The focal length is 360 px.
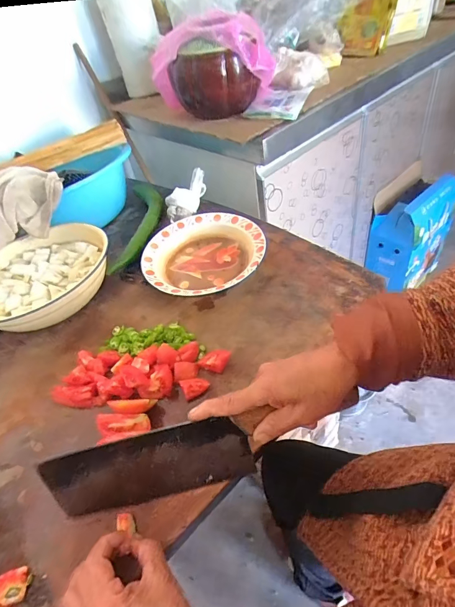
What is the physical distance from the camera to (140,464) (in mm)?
356

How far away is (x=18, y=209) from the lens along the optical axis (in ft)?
1.99

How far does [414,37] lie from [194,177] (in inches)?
30.01

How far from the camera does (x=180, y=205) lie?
717 millimetres

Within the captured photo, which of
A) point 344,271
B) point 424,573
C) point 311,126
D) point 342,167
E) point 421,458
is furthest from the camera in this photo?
point 342,167

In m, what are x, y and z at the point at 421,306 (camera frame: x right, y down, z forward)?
(0.172, 0.003, 0.315)

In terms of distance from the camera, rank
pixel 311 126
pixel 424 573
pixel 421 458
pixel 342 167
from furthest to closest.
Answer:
pixel 342 167 > pixel 311 126 > pixel 421 458 > pixel 424 573

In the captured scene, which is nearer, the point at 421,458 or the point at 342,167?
the point at 421,458

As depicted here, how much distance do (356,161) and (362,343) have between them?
0.84m

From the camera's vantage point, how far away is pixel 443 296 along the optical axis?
32.3cm

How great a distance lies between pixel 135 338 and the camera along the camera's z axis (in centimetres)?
51.2

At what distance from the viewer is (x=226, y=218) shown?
665 millimetres

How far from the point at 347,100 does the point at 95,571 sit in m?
0.95

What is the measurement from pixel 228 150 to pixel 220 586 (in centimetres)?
96.4

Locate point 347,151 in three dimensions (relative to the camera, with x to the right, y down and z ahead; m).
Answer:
(0.318, -0.400, 0.944)

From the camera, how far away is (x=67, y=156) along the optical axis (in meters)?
0.78

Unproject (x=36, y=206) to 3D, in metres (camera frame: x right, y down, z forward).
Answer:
(-0.332, -0.169, 0.622)

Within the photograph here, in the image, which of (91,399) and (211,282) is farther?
(211,282)

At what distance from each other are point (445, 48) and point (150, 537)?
1369 millimetres

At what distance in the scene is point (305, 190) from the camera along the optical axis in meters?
0.87

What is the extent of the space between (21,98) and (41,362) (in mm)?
817

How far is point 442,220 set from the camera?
1201 millimetres

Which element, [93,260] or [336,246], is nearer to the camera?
[93,260]
